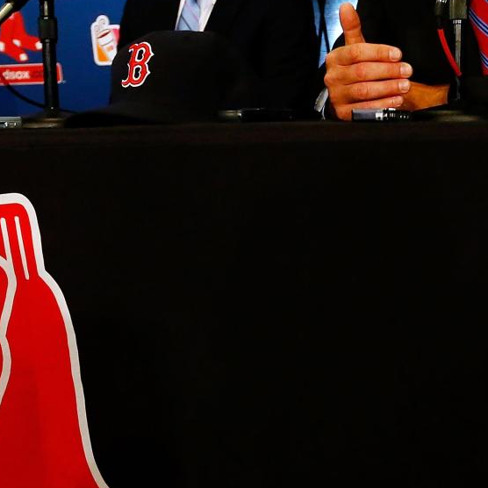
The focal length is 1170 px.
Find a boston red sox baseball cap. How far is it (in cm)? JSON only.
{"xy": [169, 82], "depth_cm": 146.7}
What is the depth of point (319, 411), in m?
1.15
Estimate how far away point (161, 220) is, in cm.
117.5
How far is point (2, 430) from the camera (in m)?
1.30
